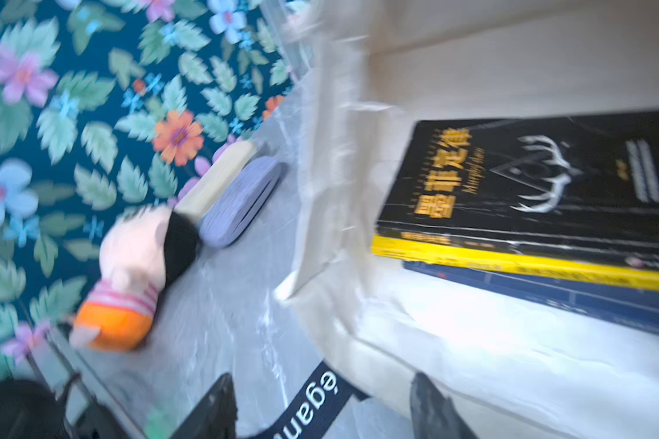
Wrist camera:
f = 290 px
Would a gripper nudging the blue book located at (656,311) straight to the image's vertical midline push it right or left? left
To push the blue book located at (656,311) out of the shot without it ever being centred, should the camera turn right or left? left
